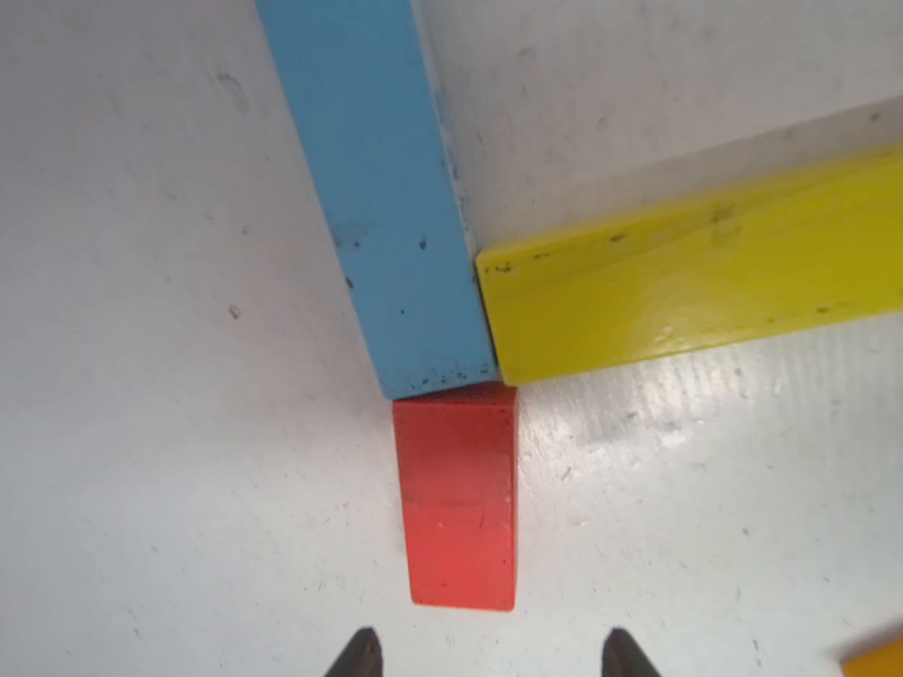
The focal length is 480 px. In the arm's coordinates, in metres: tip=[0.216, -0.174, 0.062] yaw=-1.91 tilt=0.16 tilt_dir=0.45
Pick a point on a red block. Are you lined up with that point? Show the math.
Red block: at (454, 430)
Where the gripper would land: (478, 535)
Offset right in the image ≈ -0.005 m
Offset up in the image ≈ 0.027 m
Image right, in the arm's axes = (cos(yaw), sin(yaw)) = (cos(-1.91), sin(-1.91)) = (-0.333, -0.943)
Image up, in the arm's axes = (-sin(yaw), cos(yaw)) = (0.943, -0.333)
Move = offset right * image right + offset up * image up = -0.005 * (-0.333, -0.943) + 0.027 * (0.943, -0.333) = (0.027, -0.004) m
Goal = tip + move = (0.216, -0.174) + (0.027, -0.004) = (0.243, -0.178) m
Length of the move = sqrt(0.027^2 + (-0.004)^2) = 0.027 m
Lined up (within 0.02 m)? 0.027 >= 0.02, so no
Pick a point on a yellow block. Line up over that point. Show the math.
Yellow block: at (815, 246)
Where the gripper would land: (478, 535)
Offset right in the image ≈ 0.063 m
Offset up in the image ≈ 0.068 m
Image right, in the arm's axes = (cos(yaw), sin(yaw)) = (cos(-1.91), sin(-1.91)) = (-0.333, -0.943)
Image up, in the arm's axes = (-sin(yaw), cos(yaw)) = (0.943, -0.333)
Move = offset right * image right + offset up * image up = 0.063 * (-0.333, -0.943) + 0.068 * (0.943, -0.333) = (0.043, -0.082) m
Goal = tip + move = (0.216, -0.174) + (0.043, -0.082) = (0.259, -0.256) m
Length of the move = sqrt(0.043^2 + (-0.082)^2) = 0.093 m
Lined up already (within 0.02 m)? 0.093 >= 0.02, so no
